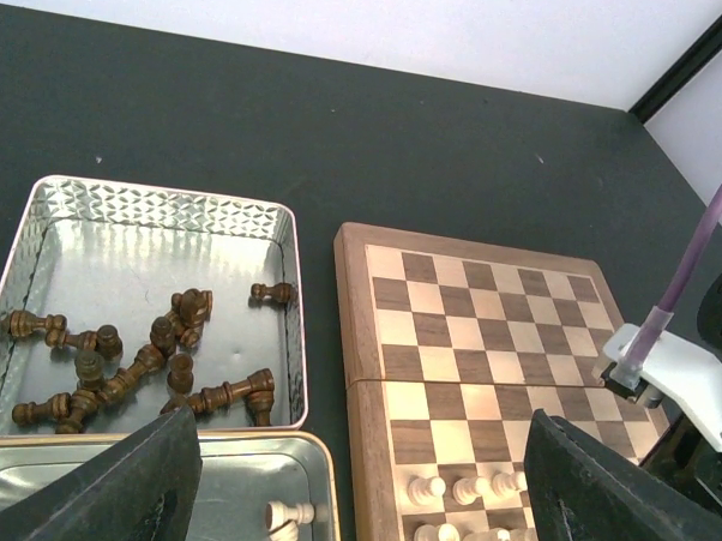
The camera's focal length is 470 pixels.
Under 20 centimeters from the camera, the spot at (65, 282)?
No.
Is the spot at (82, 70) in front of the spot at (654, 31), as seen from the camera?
Yes.
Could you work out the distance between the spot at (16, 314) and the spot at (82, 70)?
~27.1 centimeters.
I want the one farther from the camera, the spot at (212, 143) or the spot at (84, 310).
The spot at (212, 143).
